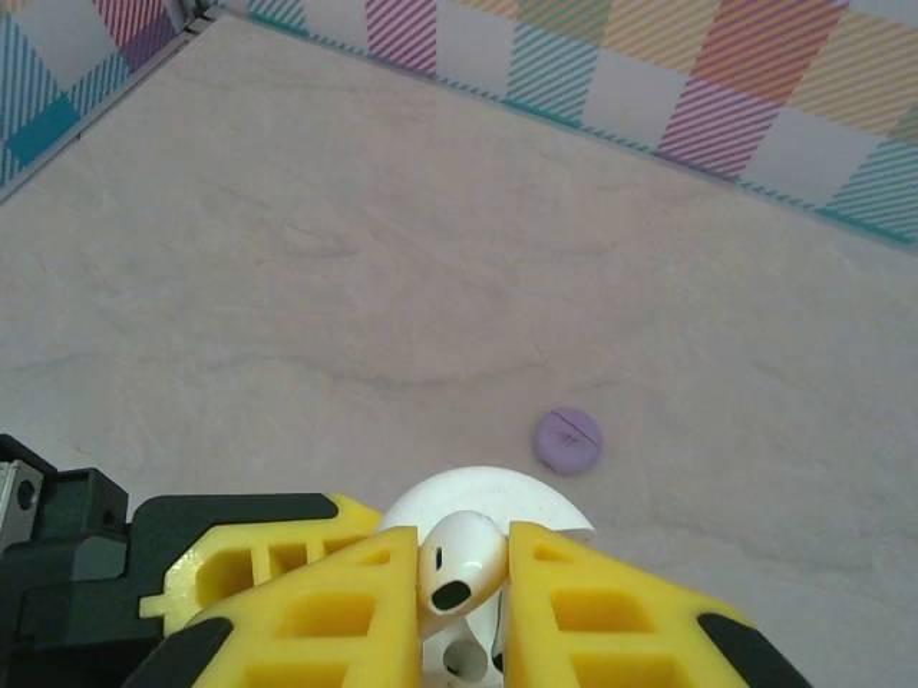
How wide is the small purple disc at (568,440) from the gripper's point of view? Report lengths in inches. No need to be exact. It measures about 2 in.
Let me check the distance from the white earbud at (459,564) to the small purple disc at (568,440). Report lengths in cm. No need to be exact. Approximately 35 cm.
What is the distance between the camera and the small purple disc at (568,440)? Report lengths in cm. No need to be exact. The camera is 41 cm from the small purple disc at (568,440).
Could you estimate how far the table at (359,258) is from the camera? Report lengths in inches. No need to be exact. Its depth is about 20 in.
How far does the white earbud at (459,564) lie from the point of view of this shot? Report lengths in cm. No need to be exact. Close to 8 cm.
